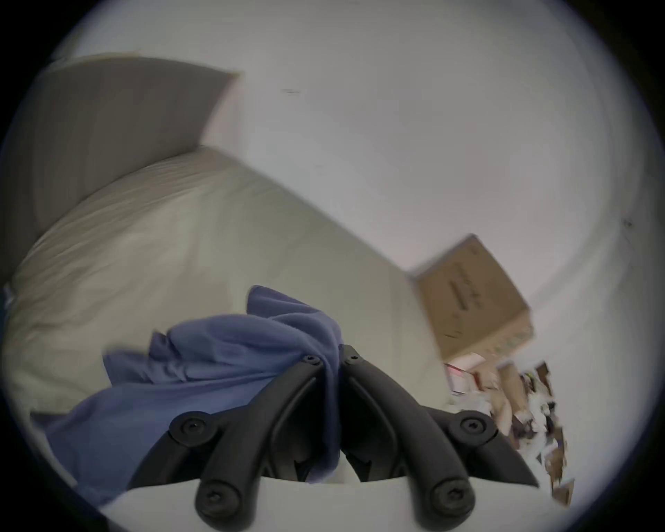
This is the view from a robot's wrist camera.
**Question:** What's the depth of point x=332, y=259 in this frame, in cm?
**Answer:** Approximately 75.6cm.

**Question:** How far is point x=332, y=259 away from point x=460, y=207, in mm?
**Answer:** About 774mm, straight-line.

